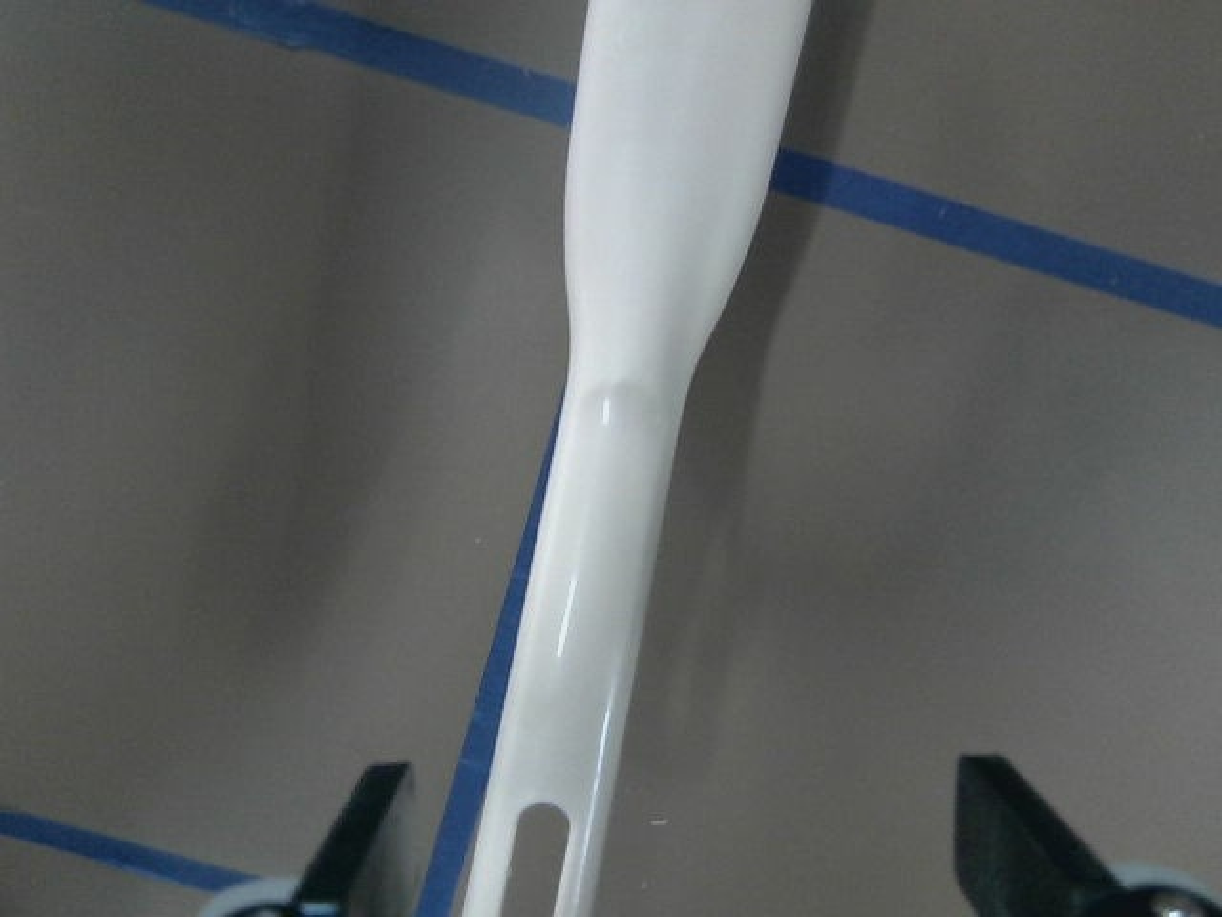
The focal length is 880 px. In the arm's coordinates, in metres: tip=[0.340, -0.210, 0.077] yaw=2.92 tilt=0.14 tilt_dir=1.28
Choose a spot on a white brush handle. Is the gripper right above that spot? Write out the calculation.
White brush handle: at (650, 383)
Where the gripper would land: (662, 600)
Error right in the picture: about -0.004 m
Error up in the picture: about 0.069 m
Picture right, in the arm's axes = (cos(yaw), sin(yaw)) = (cos(2.92), sin(2.92)) = (-0.976, 0.220)
Picture up, in the arm's axes = (-sin(yaw), cos(yaw)) = (-0.220, -0.976)
Move = error right * picture right + error up * picture up = -0.004 * (-0.976, 0.220) + 0.069 * (-0.220, -0.976) = (-0.011, -0.068) m
New position = tip + move = (0.340, -0.210) + (-0.011, -0.068) = (0.329, -0.278) m
Length of the move = sqrt((-0.011)^2 + (-0.068)^2) = 0.069 m
Lined up (within 0.02 m)? 0.069 >= 0.02, so no
